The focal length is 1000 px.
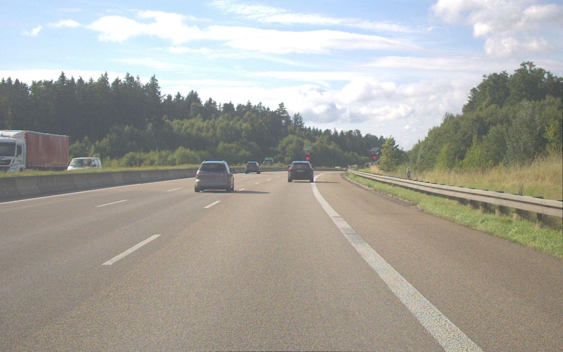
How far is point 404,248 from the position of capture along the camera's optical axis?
17290 millimetres

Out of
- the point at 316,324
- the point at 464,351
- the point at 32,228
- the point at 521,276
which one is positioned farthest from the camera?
the point at 32,228

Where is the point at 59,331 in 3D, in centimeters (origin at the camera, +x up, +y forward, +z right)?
(-136, 869, -191)

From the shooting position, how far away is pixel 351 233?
2071cm

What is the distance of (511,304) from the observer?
34.6ft

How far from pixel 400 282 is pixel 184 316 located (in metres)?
3.75

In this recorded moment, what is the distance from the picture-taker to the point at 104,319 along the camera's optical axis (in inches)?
372

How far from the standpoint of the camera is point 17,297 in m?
11.0

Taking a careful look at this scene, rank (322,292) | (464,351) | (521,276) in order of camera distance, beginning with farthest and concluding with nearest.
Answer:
(521,276) → (322,292) → (464,351)

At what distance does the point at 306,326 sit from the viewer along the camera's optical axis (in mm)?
9082

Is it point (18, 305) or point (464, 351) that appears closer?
point (464, 351)

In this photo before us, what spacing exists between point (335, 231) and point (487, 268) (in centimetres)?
738

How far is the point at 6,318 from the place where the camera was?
9.45 meters

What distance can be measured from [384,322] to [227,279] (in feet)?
12.0

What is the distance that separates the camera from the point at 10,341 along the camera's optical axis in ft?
27.3

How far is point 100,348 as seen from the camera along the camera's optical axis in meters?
8.03

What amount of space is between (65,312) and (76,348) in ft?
6.39

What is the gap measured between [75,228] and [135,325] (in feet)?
41.9

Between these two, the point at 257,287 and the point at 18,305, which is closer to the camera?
the point at 18,305

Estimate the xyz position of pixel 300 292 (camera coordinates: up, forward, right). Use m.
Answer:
(-1.36, 11.50, 0.24)

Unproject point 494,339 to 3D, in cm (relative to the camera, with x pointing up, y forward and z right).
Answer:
(-141, 857, 183)

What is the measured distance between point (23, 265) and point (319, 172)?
6040 cm

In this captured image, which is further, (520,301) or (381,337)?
(520,301)
